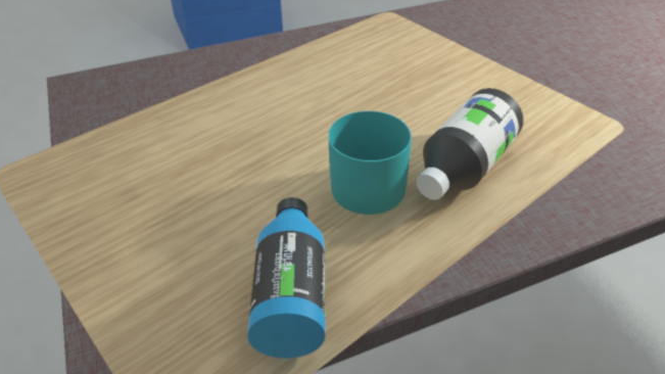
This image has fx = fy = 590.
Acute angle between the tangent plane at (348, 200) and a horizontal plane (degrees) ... 87°
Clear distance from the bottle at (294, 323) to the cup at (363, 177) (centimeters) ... 4 cm
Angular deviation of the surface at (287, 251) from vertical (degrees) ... 89°
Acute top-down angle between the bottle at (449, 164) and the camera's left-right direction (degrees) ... 53°
